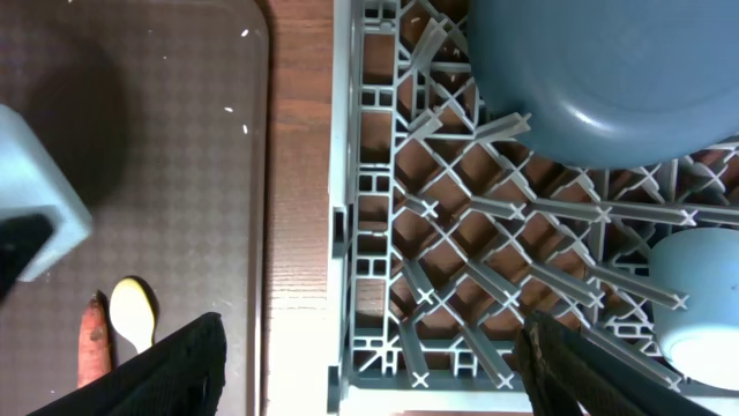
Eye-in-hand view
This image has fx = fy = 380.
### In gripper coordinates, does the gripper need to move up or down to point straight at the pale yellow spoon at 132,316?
Down

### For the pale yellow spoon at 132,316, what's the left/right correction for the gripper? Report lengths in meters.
Left: 0.194 m

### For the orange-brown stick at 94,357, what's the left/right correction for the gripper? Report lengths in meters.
Left: 0.219 m

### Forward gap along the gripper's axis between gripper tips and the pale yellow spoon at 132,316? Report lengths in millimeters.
168 mm

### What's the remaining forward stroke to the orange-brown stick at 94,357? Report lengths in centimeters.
14.7 cm

